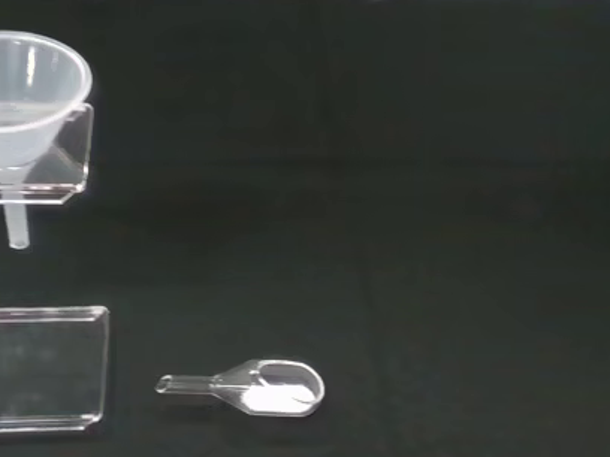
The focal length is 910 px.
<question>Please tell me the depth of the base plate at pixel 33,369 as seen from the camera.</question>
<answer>approximately 59.2 centimeters</answer>
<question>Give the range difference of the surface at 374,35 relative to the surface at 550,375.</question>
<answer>approximately 31.7 centimeters</answer>
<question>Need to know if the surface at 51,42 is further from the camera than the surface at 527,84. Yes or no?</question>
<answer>no</answer>
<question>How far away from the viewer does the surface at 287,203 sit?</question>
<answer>approximately 74.3 centimeters</answer>
